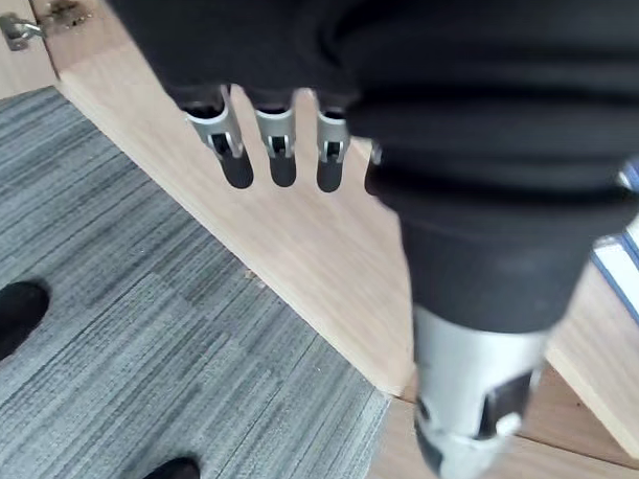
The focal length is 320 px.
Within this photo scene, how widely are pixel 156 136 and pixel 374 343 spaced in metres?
0.544

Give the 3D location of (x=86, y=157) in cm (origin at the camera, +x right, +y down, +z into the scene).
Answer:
(-37.9, -13.3, 52.8)

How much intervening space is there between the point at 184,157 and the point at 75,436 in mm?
443

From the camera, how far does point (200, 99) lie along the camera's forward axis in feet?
0.340

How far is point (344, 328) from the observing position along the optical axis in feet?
2.008

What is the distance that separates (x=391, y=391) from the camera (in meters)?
0.648

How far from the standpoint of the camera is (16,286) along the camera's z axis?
17.73 inches

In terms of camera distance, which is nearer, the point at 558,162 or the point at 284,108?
the point at 558,162

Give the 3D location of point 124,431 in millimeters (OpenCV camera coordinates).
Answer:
(-290, 286, 475)

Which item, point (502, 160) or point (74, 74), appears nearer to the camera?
point (502, 160)

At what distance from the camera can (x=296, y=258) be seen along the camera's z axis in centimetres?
59.2

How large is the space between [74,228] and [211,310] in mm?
243

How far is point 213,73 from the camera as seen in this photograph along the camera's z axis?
7.4 centimetres

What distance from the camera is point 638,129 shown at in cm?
3.8

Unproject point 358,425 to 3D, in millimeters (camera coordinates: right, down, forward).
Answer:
(79, 378, 637)

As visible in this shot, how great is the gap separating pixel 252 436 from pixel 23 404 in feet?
1.085

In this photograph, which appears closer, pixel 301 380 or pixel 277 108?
pixel 277 108

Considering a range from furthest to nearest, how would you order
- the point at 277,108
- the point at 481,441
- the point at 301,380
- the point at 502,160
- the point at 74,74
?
1. the point at 301,380
2. the point at 74,74
3. the point at 277,108
4. the point at 481,441
5. the point at 502,160

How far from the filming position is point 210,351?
0.549 meters

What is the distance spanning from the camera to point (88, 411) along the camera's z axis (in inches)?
18.20

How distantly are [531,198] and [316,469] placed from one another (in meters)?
0.691

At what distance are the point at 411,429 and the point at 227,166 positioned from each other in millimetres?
583

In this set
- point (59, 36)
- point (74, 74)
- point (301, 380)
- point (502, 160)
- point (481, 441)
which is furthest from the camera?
point (301, 380)
